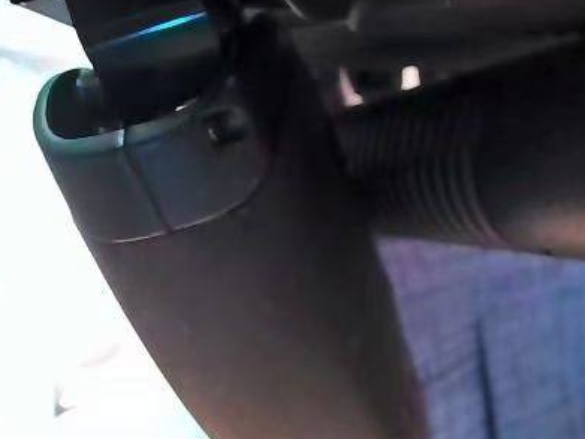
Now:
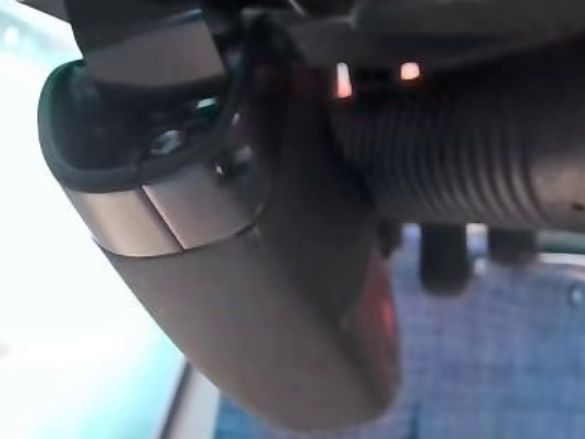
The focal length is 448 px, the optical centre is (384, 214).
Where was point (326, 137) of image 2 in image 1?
on the gripper
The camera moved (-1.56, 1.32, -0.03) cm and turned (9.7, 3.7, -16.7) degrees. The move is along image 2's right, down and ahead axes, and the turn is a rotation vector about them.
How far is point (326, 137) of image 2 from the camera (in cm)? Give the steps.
Match in image 1: it moves with the camera, so can't triangulate
Depth by eye: about 6.6 cm
